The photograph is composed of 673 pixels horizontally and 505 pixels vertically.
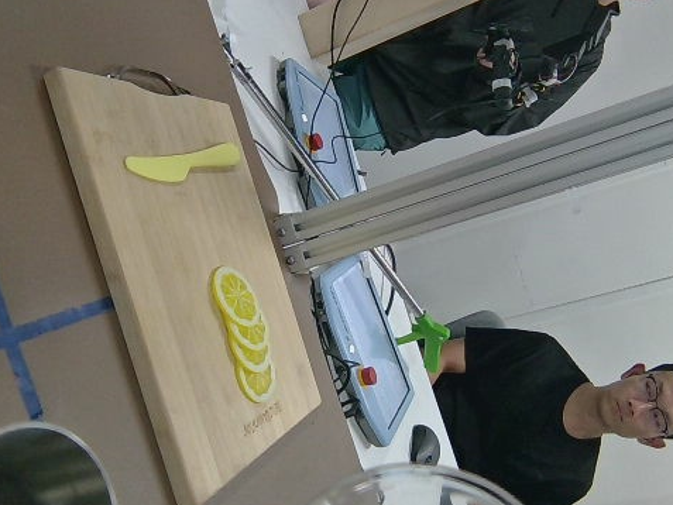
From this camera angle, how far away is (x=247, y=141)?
0.732 metres

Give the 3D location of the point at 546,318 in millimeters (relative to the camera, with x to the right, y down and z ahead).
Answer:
(825, 258, 2535)

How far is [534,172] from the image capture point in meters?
0.629

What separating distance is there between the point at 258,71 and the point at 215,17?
0.186m

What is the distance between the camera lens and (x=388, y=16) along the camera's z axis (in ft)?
4.215

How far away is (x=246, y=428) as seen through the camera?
54.8cm

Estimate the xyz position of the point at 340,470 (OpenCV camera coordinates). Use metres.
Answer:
(0.005, 0.240, 0.714)

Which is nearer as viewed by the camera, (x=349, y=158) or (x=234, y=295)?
(x=234, y=295)

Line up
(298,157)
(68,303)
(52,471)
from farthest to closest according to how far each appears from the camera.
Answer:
(298,157) > (68,303) > (52,471)

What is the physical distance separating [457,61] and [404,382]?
81.7cm

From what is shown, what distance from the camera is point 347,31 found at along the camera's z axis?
1.316 m

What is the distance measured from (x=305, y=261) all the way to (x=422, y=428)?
2.186 feet

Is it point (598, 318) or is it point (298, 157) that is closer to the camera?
point (298, 157)

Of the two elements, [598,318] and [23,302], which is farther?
[598,318]

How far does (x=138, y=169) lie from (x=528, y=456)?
1.423 meters

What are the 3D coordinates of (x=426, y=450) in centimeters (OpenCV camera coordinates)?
(17.1, 37.5, 122.4)

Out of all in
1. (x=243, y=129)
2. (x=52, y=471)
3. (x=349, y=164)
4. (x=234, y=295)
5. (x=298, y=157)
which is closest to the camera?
(x=52, y=471)

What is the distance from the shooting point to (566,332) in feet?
8.246

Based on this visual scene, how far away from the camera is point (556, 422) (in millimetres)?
1639

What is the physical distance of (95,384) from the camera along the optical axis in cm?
43.7

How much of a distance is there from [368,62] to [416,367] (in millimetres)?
768

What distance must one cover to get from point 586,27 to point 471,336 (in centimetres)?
85.1

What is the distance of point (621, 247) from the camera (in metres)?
2.406
